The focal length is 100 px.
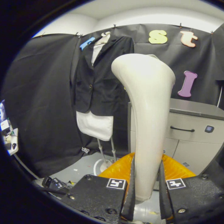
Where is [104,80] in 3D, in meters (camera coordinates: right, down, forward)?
(-0.054, -0.206, 0.573)

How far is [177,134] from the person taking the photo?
15.01 inches

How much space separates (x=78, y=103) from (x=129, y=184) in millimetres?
717

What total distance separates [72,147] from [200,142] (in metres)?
1.59

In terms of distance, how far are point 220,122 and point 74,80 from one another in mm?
1003

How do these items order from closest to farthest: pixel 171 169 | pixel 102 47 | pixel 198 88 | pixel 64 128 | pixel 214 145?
pixel 171 169, pixel 214 145, pixel 102 47, pixel 198 88, pixel 64 128

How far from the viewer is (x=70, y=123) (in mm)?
1368

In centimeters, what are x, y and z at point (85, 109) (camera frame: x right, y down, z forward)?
(-18.2, -1.6, 67.3)

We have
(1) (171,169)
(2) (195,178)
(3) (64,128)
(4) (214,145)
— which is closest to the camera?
(2) (195,178)

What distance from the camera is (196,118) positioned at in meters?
0.31

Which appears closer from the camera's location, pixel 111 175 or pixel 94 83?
pixel 111 175

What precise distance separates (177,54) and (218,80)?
471 mm

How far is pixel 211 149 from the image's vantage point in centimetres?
28.4

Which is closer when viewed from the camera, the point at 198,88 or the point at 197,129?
the point at 197,129

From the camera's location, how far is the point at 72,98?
0.79m

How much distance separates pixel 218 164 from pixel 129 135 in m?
0.91

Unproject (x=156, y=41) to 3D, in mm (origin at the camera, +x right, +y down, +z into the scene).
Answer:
(341, -813, 677)

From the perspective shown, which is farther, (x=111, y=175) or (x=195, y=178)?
(x=111, y=175)

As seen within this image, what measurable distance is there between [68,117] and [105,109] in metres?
0.94

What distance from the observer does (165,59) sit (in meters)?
0.71

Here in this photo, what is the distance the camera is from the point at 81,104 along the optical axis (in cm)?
69.3

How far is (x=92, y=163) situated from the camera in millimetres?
1167

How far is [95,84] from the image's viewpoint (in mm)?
610
